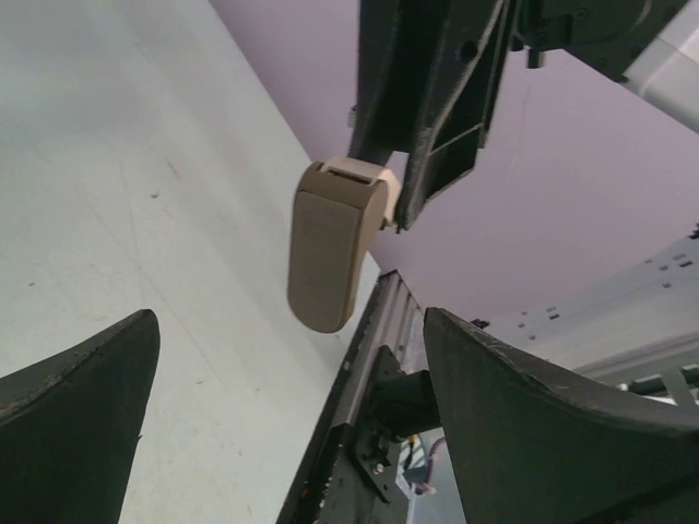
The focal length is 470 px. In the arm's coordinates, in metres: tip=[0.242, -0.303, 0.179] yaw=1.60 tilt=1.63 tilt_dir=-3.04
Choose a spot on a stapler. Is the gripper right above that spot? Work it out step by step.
Stapler: pixel (331, 257)
Going straight down, the gripper lands at: (21, 460)
Error right in the picture ≈ 0.009 m
Error up in the picture ≈ 0.027 m
Picture right, in the arm's axes = (cos(yaw), sin(yaw)) = (cos(1.60), sin(1.60)) = (-0.029, 1.000)
Picture up, in the arm's axes = (-sin(yaw), cos(yaw)) = (-1.000, -0.029)
Move = error right * picture right + error up * picture up = 0.009 * (-0.029, 1.000) + 0.027 * (-1.000, -0.029) = (-0.027, 0.008) m
New position = tip + move = (0.242, -0.303) + (-0.027, 0.008) = (0.215, -0.295) m
Distance to move = sqrt((-0.027)^2 + 0.008^2) = 0.028 m
Lined up (within 0.02 m)? 0.028 >= 0.02, so no
